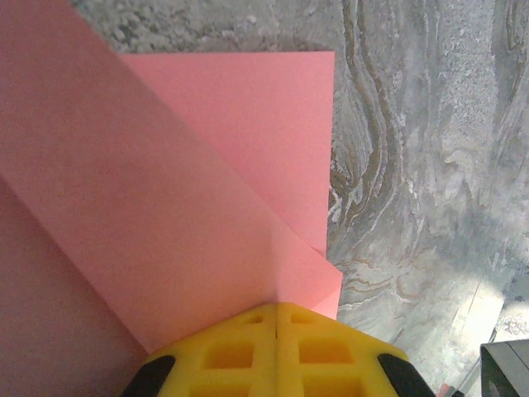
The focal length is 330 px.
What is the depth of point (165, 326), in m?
0.07
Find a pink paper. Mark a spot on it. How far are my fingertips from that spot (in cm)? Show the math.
Where the fingertips would meet: pixel (273, 321), depth ≈ 9.3 cm
Pink paper: pixel (164, 229), depth ≈ 6.2 cm
Ahead = object depth - fingertip depth = 6.2 - 9.3 = -3.1 cm
Right of the fingertips ≈ -2.1 cm
Down from the fingertips ≈ -2.9 cm
Straight-line distance = √(ahead² + right² + down²) = √((-3.1)² + (-2.1)² + (-2.9)²) = 4.7 cm
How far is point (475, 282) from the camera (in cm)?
30.1
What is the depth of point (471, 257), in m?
0.26
